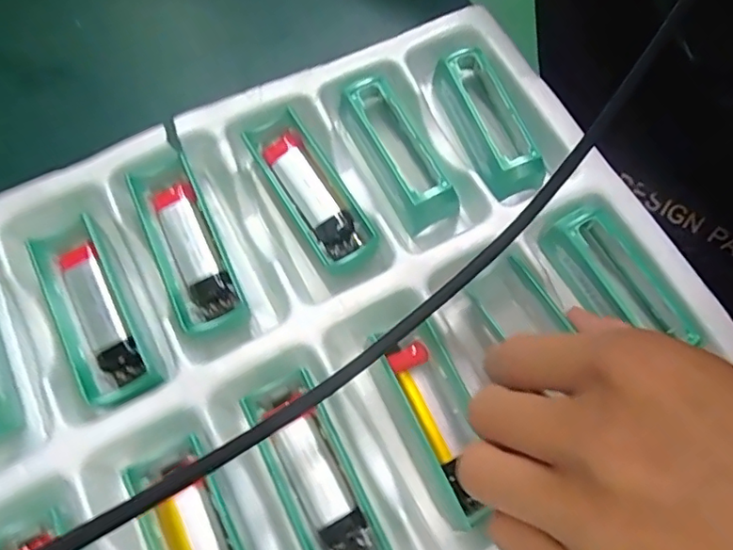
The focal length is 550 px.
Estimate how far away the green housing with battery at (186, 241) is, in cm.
24.4
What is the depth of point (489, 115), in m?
0.26
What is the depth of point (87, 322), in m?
0.23
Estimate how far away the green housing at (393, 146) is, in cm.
26.7
